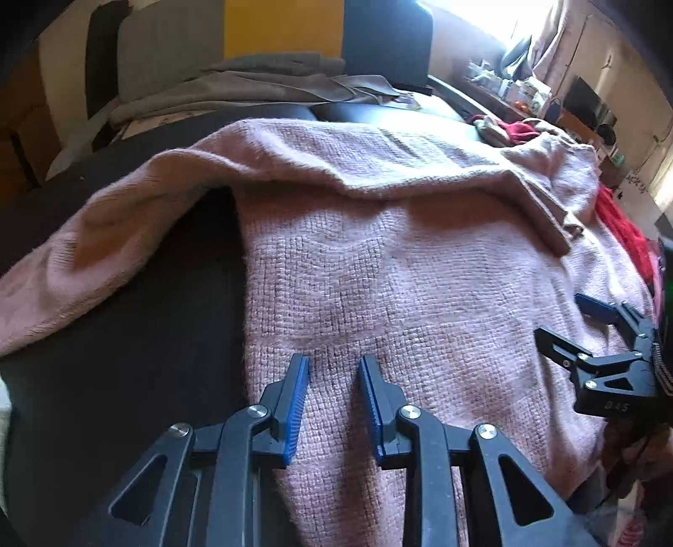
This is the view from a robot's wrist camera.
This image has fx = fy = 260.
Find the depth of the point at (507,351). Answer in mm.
131 millimeters
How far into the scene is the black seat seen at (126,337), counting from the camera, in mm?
129 millimeters
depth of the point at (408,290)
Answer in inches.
5.7 inches
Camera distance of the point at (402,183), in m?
0.168 meters
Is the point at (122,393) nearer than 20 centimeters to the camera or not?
Yes
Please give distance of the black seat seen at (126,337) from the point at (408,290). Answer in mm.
182 millimeters
